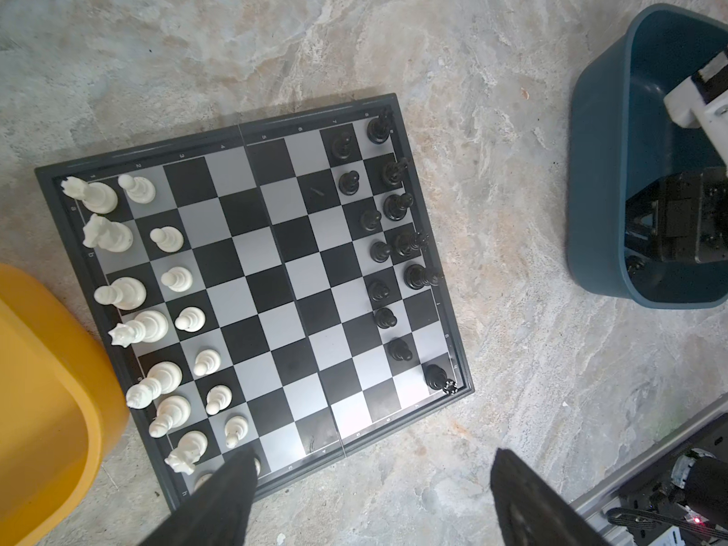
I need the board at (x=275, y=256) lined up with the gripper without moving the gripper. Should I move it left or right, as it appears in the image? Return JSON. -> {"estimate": "right"}
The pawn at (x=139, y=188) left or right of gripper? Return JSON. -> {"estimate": "left"}
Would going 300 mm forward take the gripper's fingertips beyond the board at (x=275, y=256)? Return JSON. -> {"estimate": true}
